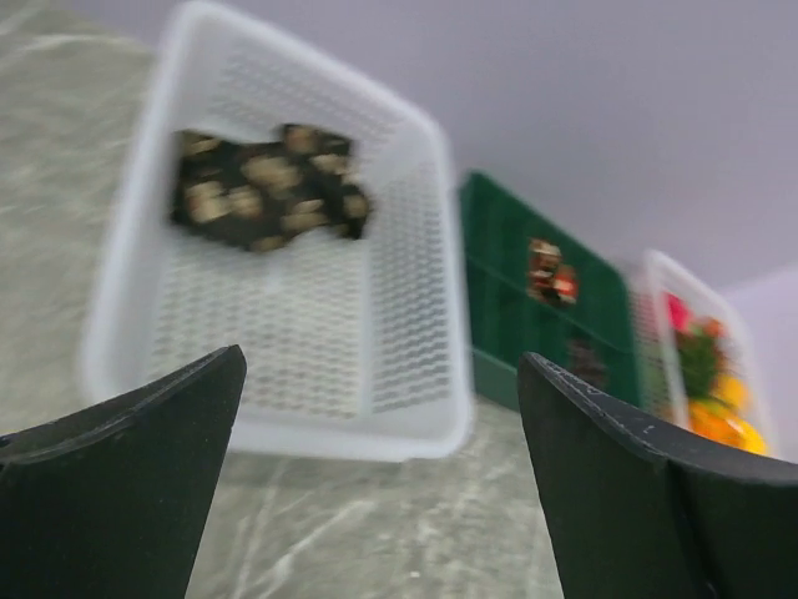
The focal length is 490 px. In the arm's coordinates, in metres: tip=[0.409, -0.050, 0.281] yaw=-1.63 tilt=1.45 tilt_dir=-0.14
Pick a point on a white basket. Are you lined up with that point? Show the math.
White basket: pixel (350, 331)
Where the gripper would land, going straight down: (170, 488)
Error right in the picture: about 0.126 m
Error up in the picture: about 0.158 m
Picture right, in the arm's axes = (cos(yaw), sin(yaw)) = (cos(-1.63), sin(-1.63)) = (-0.059, -0.998)
Picture up, in the arm's axes = (-sin(yaw), cos(yaw)) = (0.998, -0.059)
Move = error right * picture right + error up * picture up = 0.126 * (-0.059, -0.998) + 0.158 * (0.998, -0.059) = (0.150, -0.135) m
Target = tip + move = (0.409, -0.050) + (0.150, -0.135) = (0.559, -0.185) m
Distance to move = sqrt(0.150^2 + (-0.135)^2) = 0.202 m
Lined up (within 0.02 m)? 0.202 >= 0.02, so no
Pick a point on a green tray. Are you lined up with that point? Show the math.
Green tray: pixel (511, 323)
Where the gripper would land, going straight down: (170, 488)
Error right in the picture: about 0.312 m
Error up in the picture: about 0.209 m
Picture right, in the arm's axes = (cos(yaw), sin(yaw)) = (cos(-1.63), sin(-1.63)) = (-0.059, -0.998)
Picture up, in the arm's axes = (-sin(yaw), cos(yaw)) = (0.998, -0.059)
Move = error right * picture right + error up * picture up = 0.312 * (-0.059, -0.998) + 0.209 * (0.998, -0.059) = (0.190, -0.324) m
Target = tip + move = (0.409, -0.050) + (0.190, -0.324) = (0.599, -0.374) m
Distance to move = sqrt(0.190^2 + (-0.324)^2) = 0.376 m
Lined up (within 0.02 m)? 0.376 >= 0.02, so no
